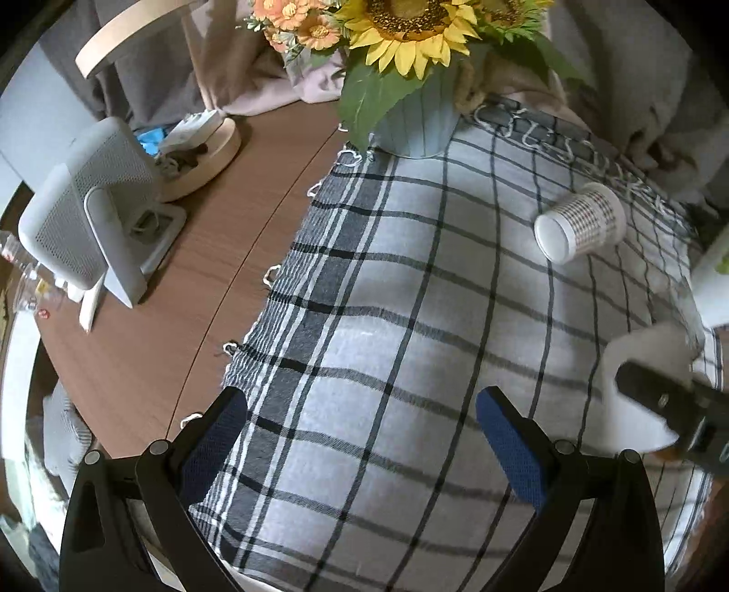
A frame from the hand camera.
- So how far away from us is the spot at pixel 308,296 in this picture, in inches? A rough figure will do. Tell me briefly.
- About 9 inches from the camera.
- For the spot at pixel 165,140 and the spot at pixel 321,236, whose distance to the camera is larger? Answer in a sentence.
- My answer is the spot at pixel 165,140.
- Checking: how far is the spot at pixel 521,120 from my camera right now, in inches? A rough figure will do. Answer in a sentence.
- The spot at pixel 521,120 sits about 11 inches away.
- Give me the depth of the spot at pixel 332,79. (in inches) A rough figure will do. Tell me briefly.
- Roughly 14 inches from the viewpoint.
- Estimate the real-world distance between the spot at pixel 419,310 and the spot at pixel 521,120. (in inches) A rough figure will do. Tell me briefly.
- Approximately 13 inches.
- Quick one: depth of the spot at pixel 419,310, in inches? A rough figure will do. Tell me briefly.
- About 9 inches.
